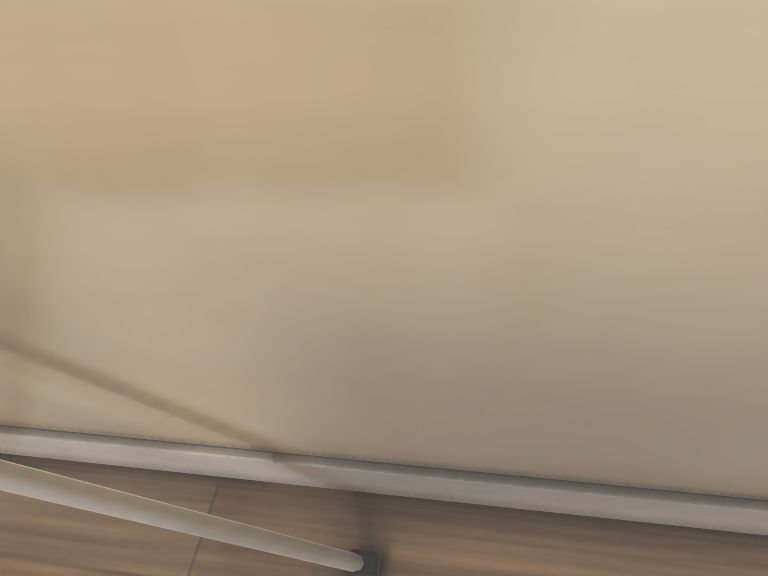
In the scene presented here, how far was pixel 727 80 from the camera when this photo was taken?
118 mm

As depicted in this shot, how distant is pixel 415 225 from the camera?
6.80 inches

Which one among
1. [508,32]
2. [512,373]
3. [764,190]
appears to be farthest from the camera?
[512,373]

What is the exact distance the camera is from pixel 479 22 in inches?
4.47

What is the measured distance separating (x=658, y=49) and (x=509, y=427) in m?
0.267

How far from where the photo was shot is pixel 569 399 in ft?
0.902

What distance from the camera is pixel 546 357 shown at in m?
0.239

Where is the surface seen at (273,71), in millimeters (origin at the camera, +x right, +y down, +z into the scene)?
(-33, -66, 130)

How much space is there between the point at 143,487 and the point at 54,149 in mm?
473

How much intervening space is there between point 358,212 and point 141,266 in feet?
0.399

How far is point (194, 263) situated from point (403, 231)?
0.347 feet

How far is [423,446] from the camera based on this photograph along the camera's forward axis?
1.231ft

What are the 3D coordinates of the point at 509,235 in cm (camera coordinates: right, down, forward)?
(5.0, -2.1, 17.1)

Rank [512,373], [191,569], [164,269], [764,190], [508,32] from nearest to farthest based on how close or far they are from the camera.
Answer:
[508,32], [764,190], [164,269], [512,373], [191,569]

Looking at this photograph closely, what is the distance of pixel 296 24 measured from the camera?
4.68 inches

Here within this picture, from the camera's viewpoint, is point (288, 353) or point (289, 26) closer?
point (289, 26)

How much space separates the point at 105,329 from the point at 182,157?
0.556 ft

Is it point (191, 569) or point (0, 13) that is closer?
point (0, 13)

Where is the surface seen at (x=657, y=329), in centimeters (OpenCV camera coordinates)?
(13.2, 2.0, 20.8)

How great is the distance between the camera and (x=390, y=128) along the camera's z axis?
0.461 feet

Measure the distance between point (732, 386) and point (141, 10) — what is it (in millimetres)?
318

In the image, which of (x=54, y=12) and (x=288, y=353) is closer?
(x=54, y=12)

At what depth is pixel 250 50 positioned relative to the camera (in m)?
0.126
